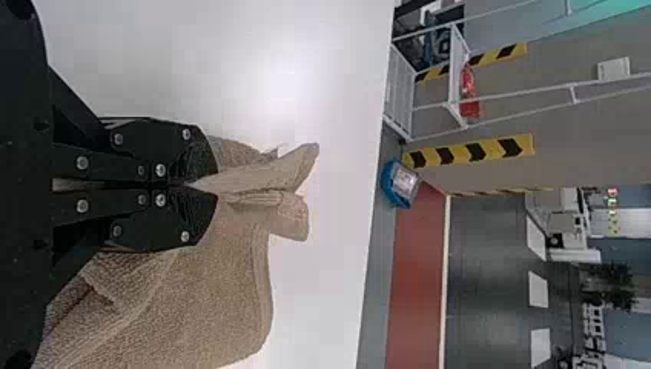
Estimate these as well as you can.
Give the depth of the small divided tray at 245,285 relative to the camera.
I'd need a view that shows the small divided tray, and this one doesn't.
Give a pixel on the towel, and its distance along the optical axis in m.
231,283, 0.30 m
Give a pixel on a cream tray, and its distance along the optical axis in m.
I can't find the cream tray in this picture.
